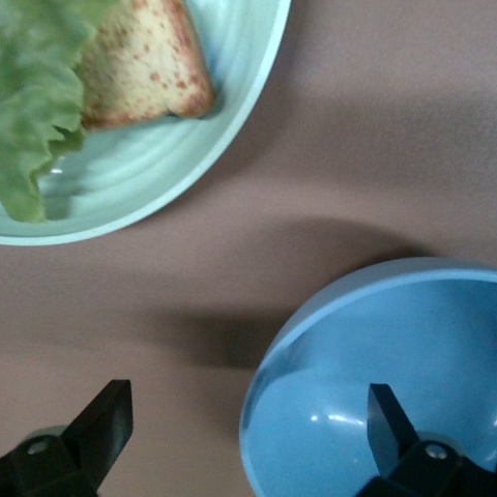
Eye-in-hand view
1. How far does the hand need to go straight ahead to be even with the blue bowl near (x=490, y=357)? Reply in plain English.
Ignoring sideways offset, the blue bowl near (x=490, y=357) is ahead of the fingertips along the gripper's pointing direction by 1.0 cm.
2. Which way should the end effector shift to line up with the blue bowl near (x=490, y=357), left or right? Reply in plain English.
To grasp the blue bowl near (x=490, y=357), the jaws have to slide right.
